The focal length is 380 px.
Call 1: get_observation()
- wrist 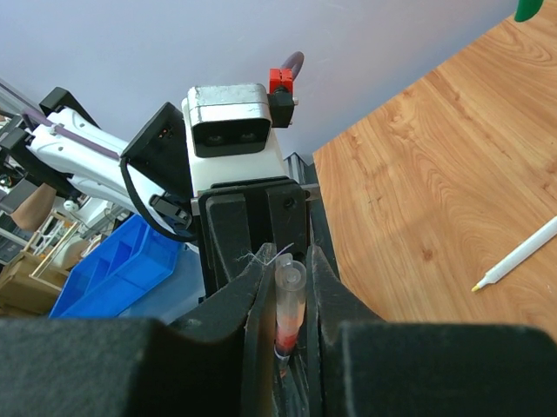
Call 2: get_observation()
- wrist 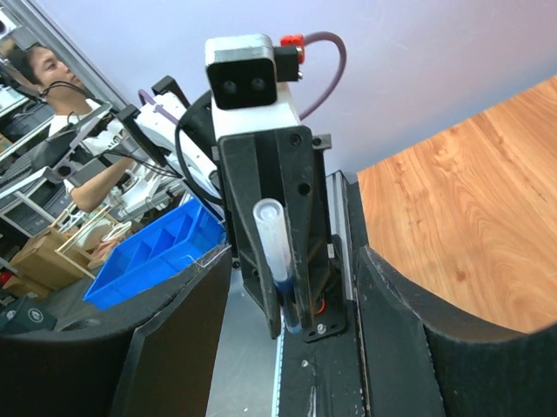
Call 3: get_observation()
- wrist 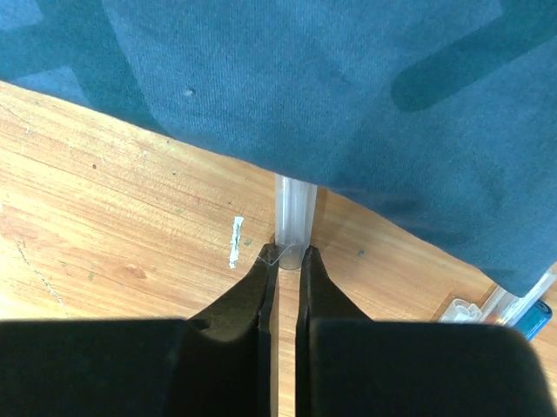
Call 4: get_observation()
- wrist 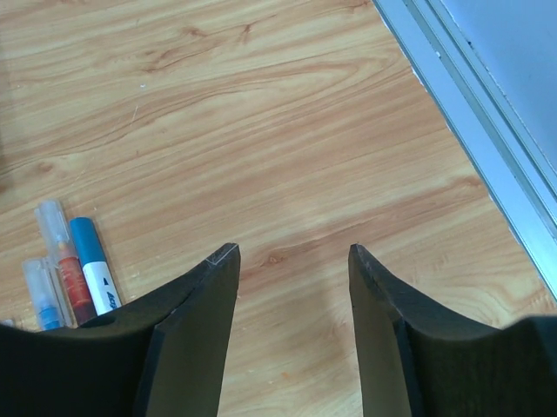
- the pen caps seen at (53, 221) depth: 23.7 cm.
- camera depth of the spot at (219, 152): 25.3 cm.
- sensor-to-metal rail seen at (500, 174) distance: 24.4 cm.
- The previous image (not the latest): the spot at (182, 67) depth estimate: 7.2 cm.
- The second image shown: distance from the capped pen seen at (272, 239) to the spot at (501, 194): 48.8 cm.
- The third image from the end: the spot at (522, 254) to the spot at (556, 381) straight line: 48.4 cm.
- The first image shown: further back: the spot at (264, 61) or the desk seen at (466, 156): The spot at (264, 61).
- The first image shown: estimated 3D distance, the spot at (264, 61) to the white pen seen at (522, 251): 50.0 cm.
